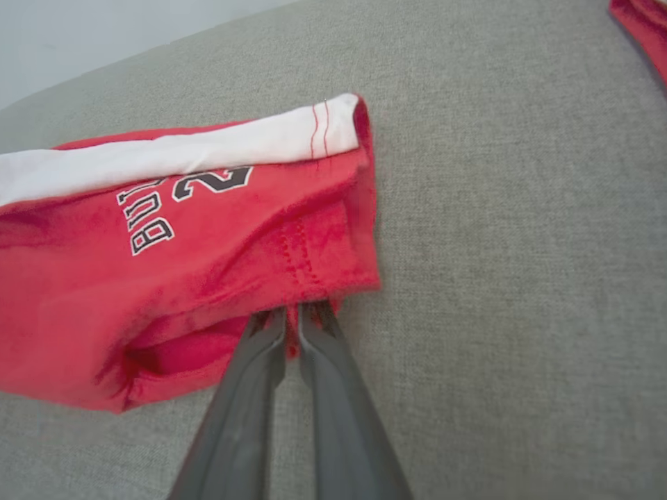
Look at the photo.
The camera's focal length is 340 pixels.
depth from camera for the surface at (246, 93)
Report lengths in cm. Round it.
20
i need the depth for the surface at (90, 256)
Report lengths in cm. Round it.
14
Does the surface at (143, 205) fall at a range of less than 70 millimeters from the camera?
No.
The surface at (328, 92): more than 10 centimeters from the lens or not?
Yes.
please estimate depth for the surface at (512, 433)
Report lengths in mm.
93
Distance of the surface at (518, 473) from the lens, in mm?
89
